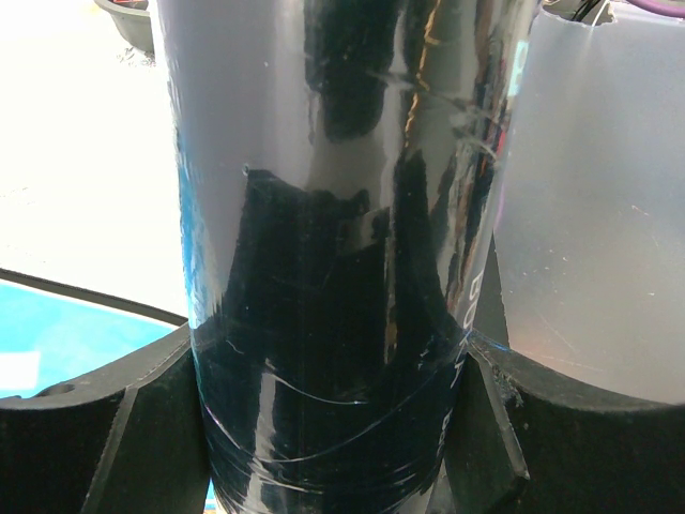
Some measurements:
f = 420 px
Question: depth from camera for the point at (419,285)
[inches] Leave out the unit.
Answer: 2.8

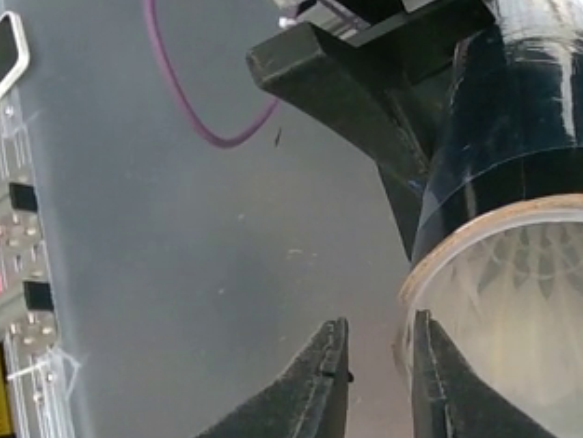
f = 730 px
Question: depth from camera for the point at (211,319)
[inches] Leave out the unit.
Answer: 24.6

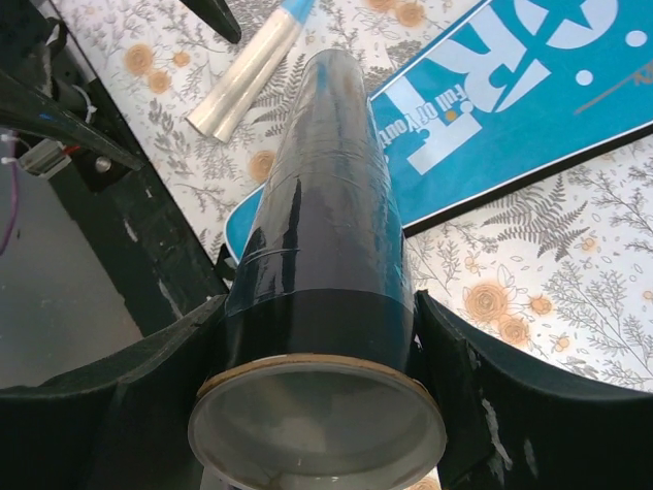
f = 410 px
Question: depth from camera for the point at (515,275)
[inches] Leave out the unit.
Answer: 17.0

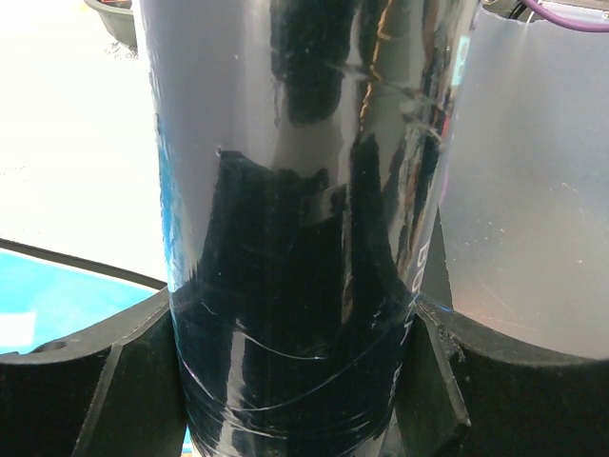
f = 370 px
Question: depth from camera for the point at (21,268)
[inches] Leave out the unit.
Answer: 12.5

